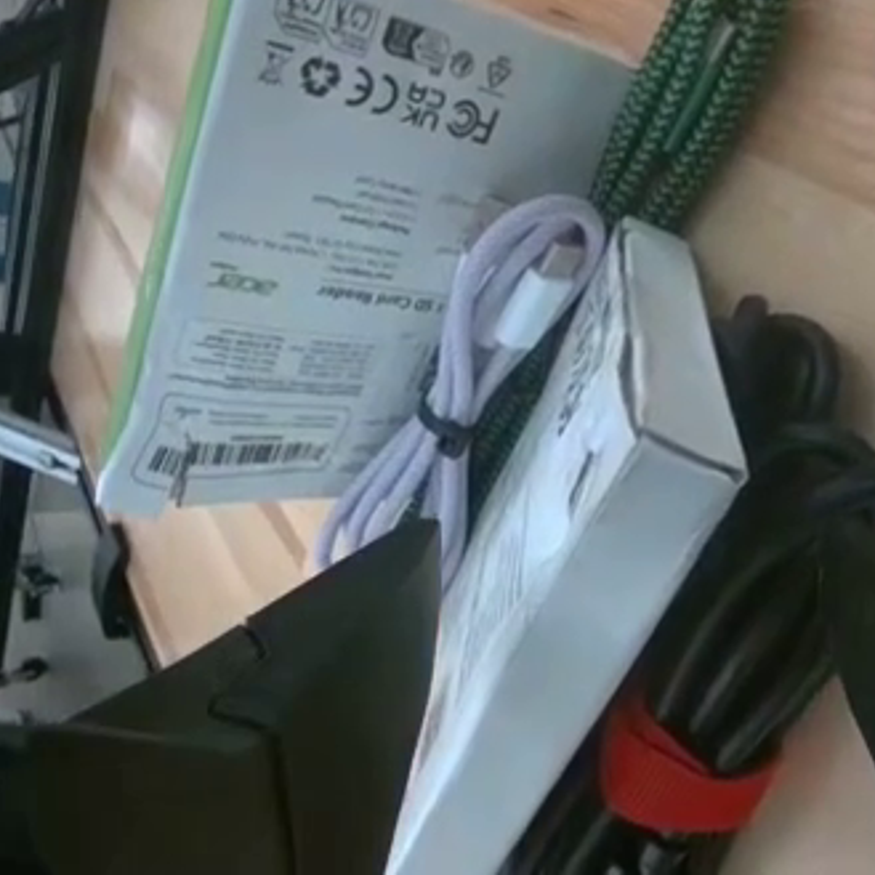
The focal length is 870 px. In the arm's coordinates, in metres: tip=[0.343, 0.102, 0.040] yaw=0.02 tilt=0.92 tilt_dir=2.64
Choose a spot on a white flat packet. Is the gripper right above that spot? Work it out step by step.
White flat packet: at (575, 543)
Where the gripper would land: (634, 549)
Gap right in the picture: about 0.000 m
Gap up in the picture: about 0.001 m
Picture right, in the arm's axes = (cos(yaw), sin(yaw)) = (cos(0.02), sin(0.02)) = (1.000, 0.020)
Picture up, in the arm's axes = (-sin(yaw), cos(yaw)) = (-0.020, 1.000)
Move = gap right * picture right + gap up * picture up = 0.000 * (1.000, 0.020) + 0.001 * (-0.020, 1.000) = (0.000, 0.001) m
New position = tip + move = (0.343, 0.102) + (0.000, 0.001) = (0.343, 0.103) m
Distance to move = sqrt(0.000^2 + 0.001^2) = 0.001 m
Lined up (within 0.02 m)? 0.001 < 0.02, so yes
